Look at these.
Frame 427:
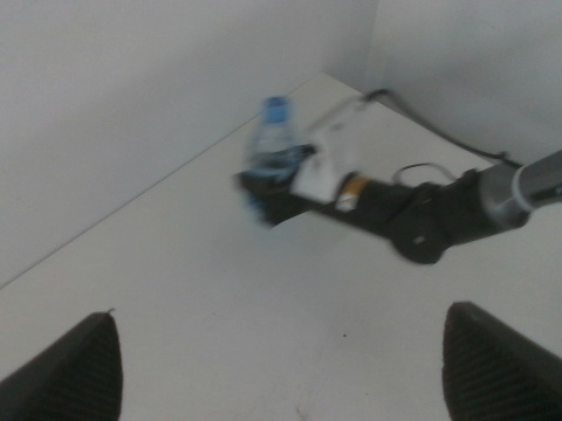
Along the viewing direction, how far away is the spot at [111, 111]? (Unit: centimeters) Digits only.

62.8

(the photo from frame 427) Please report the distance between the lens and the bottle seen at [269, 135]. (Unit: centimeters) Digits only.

54.3

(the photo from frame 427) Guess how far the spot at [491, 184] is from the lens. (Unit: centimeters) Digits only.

42.9

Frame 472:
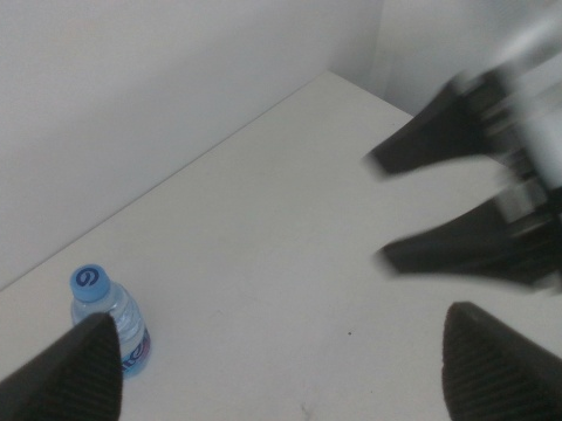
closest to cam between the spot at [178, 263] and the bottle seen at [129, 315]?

bottle seen at [129, 315]

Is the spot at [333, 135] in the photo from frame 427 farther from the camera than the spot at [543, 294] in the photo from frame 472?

Nope.

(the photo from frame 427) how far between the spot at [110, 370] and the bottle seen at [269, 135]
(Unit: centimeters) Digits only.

44.8

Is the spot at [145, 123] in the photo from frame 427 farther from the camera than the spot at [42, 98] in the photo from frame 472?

Yep.

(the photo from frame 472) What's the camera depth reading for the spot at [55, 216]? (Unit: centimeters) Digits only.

65.3

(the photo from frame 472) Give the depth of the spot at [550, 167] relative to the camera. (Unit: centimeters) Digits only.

22.9

